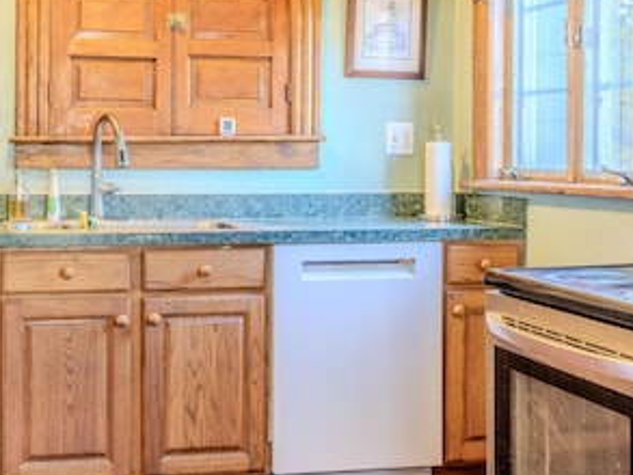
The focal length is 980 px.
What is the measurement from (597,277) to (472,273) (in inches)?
44.2

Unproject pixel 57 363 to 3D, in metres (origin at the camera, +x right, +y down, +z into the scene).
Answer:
(-0.77, 0.38, 2.88)

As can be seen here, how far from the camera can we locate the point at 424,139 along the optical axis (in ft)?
12.0

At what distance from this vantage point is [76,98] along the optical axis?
324 centimetres

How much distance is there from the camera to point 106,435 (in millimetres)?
2937

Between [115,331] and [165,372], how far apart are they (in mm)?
200

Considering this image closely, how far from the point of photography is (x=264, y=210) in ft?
11.4

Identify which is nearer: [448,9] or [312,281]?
[312,281]

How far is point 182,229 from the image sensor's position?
3.06 meters

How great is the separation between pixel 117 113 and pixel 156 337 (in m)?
0.82

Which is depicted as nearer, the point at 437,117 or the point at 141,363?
the point at 141,363

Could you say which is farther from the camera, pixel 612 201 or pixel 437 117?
pixel 437 117

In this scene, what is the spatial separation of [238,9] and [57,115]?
739mm

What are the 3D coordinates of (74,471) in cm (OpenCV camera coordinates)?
(-73, 70, 292)

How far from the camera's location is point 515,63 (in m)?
3.34

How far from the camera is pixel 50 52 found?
3.19 meters

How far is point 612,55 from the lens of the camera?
114 inches

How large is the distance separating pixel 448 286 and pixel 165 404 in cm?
97

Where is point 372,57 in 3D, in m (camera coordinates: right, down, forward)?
(0.20, -0.66, 3.57)

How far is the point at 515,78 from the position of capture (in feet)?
11.0

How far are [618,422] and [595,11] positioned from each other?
1.51 m
